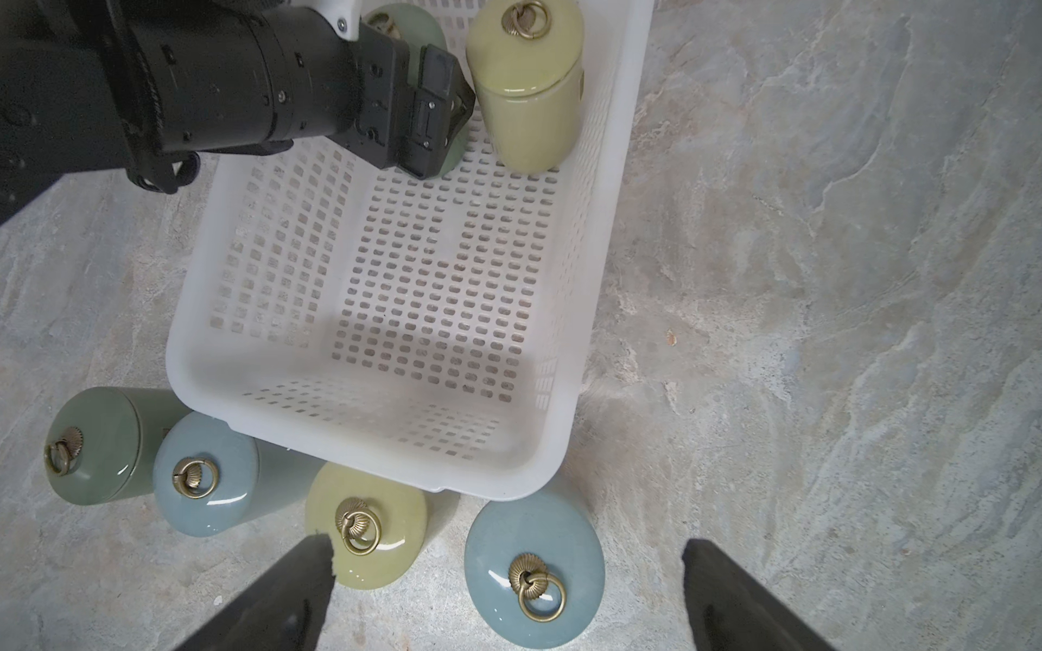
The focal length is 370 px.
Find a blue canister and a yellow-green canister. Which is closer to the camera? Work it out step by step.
Blue canister: at (533, 557), depth ≈ 19.9 cm
Yellow-green canister: at (522, 37), depth ≈ 23.5 cm
Compare the depths: 19.9 < 23.5
Closer to the camera: blue canister
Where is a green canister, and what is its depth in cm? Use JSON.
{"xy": [110, 426], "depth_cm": 26.3}
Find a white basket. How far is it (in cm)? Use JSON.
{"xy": [381, 326], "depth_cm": 33.4}
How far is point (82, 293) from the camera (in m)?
0.40
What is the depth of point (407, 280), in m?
0.34
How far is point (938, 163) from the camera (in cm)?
28.0
